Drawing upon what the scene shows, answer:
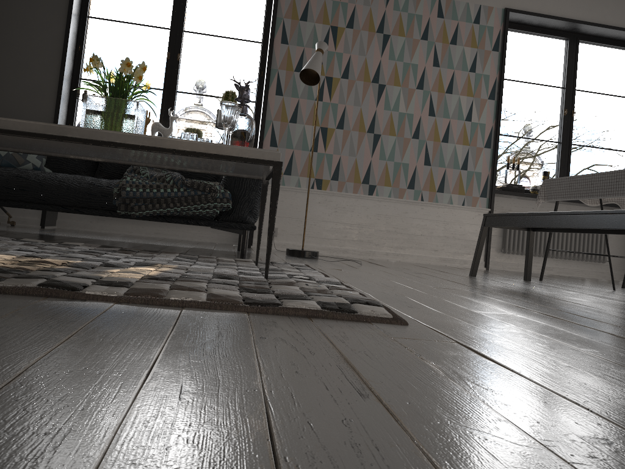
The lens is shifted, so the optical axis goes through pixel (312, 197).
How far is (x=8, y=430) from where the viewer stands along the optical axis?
0.52 metres

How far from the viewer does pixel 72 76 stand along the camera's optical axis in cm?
496

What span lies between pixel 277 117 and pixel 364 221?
4.20 feet

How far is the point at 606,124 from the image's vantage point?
4000 cm

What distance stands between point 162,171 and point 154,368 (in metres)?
2.88

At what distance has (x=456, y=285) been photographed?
2918mm

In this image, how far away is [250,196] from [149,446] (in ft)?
9.29

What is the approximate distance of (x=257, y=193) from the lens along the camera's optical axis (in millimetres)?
3372

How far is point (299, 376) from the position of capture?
2.67 ft

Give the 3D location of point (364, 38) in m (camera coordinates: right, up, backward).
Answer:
(0.50, 1.53, -5.21)

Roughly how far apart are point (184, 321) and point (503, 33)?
5.15 m

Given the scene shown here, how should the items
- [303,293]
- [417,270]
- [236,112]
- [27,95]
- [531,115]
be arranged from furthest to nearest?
[531,115] > [27,95] > [417,270] > [236,112] > [303,293]

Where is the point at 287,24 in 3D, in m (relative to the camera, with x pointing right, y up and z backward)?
(-0.23, 1.64, -5.10)

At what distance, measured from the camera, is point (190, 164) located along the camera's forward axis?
2419 millimetres

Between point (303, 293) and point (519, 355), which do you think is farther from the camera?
point (303, 293)

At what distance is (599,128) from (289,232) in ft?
135

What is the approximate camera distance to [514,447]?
0.61m

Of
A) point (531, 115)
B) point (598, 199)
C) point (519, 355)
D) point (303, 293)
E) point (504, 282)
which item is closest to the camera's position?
point (519, 355)

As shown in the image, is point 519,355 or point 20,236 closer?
point 519,355

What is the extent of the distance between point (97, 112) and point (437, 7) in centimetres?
406

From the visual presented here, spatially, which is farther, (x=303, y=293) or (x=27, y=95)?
(x=27, y=95)

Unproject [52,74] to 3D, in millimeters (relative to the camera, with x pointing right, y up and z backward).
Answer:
(-2287, 1086, -4755)

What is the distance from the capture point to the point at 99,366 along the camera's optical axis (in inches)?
30.3
